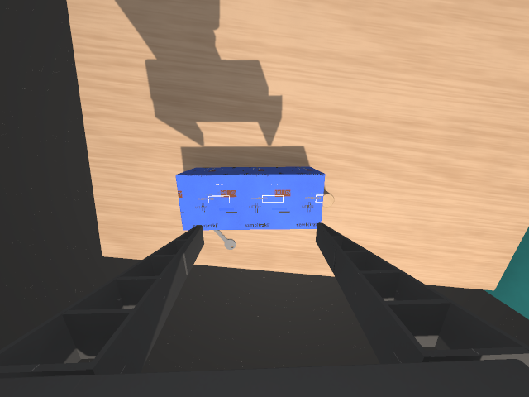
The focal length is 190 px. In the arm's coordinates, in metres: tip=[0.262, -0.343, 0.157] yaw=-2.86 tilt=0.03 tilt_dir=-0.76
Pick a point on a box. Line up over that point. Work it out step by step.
Box: at (250, 198)
Spot straight below the gripper: (260, 199)
Offset right in the image: about -0.013 m
Offset up in the image: about 0.002 m
Image right, in the arm's axes = (cos(yaw), sin(yaw)) = (cos(-2.86), sin(-2.86)) = (-0.961, -0.278)
Image up, in the arm's axes = (-sin(yaw), cos(yaw)) = (0.278, -0.961)
Move = offset right * image right + offset up * image up = -0.013 * (-0.961, -0.278) + 0.002 * (0.278, -0.961) = (0.013, 0.002) m
Goal = tip + move = (0.262, -0.343) + (0.013, 0.002) = (0.275, -0.341) m
Distance to move = sqrt(0.013^2 + 0.002^2) = 0.013 m
Lined up already (within 0.02 m)? 0.013 < 0.02, so yes
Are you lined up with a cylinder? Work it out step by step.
Cylinder: at (327, 199)
Spot straight below the gripper: (260, 199)
Offset right in the image: about 0.103 m
Offset up in the image: about -0.013 m
Image right, in the arm's axes = (cos(yaw), sin(yaw)) = (cos(-2.86), sin(-2.86)) = (-0.961, -0.278)
Image up, in the arm's axes = (-sin(yaw), cos(yaw)) = (0.278, -0.961)
Move = offset right * image right + offset up * image up = 0.103 * (-0.961, -0.278) + (-0.013) * (0.278, -0.961) = (-0.103, -0.016) m
Goal = tip + move = (0.262, -0.343) + (-0.103, -0.016) = (0.159, -0.359) m
Distance to move = sqrt((-0.103)^2 + (-0.016)^2) = 0.104 m
Lined up (within 0.02 m)? 0.104 >= 0.02, so no
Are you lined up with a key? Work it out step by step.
Key: at (226, 241)
Spot straight below the gripper: (260, 199)
Offset right in the image: about -0.064 m
Offset up in the image: about -0.102 m
Image right, in the arm's axes = (cos(yaw), sin(yaw)) = (cos(-2.86), sin(-2.86)) = (-0.961, -0.278)
Image up, in the arm's axes = (-sin(yaw), cos(yaw)) = (0.278, -0.961)
Move = offset right * image right + offset up * image up = -0.064 * (-0.961, -0.278) + (-0.102) * (0.278, -0.961) = (0.033, 0.116) m
Goal = tip + move = (0.262, -0.343) + (0.033, 0.116) = (0.295, -0.227) m
Distance to move = sqrt(0.033^2 + 0.116^2) = 0.121 m
Lined up (within 0.02 m)? 0.121 >= 0.02, so no
